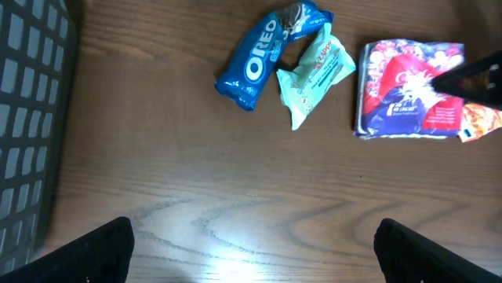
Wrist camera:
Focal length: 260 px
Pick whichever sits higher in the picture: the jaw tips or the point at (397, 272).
In the picture, the jaw tips appear higher than the point at (397, 272).

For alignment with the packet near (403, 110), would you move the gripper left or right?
Pretty sure it's right.

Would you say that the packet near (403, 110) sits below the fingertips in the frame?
No.

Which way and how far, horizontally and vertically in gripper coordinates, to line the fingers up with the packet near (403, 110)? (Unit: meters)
It's 0.19 meters to the right and 0.03 meters down in the gripper's frame.

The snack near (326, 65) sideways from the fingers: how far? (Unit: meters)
Just about 0.09 meters to the right.

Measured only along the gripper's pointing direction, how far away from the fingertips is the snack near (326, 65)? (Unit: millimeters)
255 millimeters.

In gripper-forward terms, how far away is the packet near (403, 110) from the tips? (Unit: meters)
About 0.23 meters, forward only.

